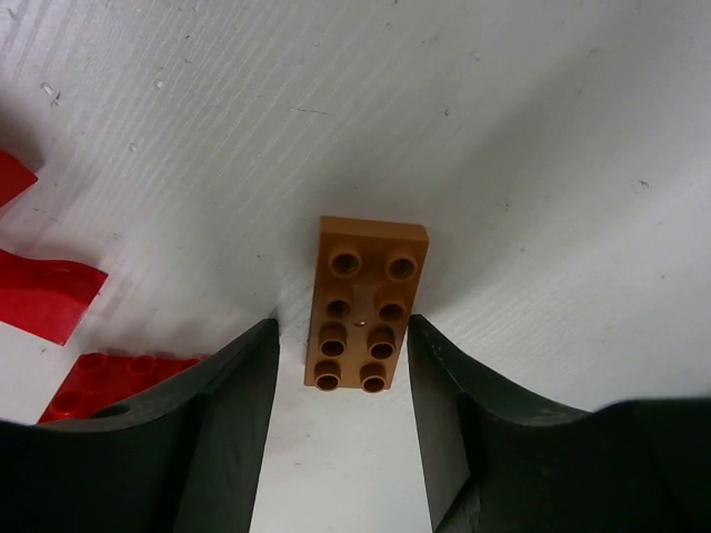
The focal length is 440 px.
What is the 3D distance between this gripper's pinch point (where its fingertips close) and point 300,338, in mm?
17

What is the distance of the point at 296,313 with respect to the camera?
14.8 centimetres

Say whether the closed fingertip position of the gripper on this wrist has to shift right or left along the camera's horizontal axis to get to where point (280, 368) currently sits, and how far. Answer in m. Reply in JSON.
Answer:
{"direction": "left", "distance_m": 0.023}

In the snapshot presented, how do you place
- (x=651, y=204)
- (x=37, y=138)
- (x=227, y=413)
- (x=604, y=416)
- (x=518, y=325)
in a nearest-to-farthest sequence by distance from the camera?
(x=604, y=416), (x=227, y=413), (x=37, y=138), (x=651, y=204), (x=518, y=325)

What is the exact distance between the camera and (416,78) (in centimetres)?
10.9

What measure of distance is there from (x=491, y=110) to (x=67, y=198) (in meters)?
0.117

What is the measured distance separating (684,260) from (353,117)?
4.82 inches

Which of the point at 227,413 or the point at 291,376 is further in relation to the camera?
the point at 291,376

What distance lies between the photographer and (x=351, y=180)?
12.3 cm

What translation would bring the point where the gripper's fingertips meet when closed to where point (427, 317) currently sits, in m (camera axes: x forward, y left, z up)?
(0.004, -0.029, 0.003)

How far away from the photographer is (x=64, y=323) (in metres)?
0.126

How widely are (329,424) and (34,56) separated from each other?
6.09 inches

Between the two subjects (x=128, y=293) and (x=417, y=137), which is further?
(x=128, y=293)

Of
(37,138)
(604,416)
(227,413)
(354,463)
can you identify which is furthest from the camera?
(354,463)

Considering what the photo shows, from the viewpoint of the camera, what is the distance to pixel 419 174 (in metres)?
0.123

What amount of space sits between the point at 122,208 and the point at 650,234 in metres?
0.162

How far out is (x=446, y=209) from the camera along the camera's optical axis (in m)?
0.130

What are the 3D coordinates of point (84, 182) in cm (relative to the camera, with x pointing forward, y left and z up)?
(11.8, 7.4, 2.4)

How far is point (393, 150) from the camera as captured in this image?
0.389 feet

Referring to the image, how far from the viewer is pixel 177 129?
11.2cm

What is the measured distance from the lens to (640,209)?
134 mm

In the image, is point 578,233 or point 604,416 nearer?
point 604,416

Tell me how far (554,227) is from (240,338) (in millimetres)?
100

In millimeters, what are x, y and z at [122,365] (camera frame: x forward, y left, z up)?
(150, 81, -33)

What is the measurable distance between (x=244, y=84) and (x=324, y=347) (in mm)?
82

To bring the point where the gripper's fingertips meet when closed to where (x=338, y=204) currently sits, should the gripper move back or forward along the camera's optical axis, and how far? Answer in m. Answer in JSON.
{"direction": "back", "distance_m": 0.022}

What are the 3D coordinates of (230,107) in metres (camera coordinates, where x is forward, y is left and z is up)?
(0.109, 0.032, 0.041)
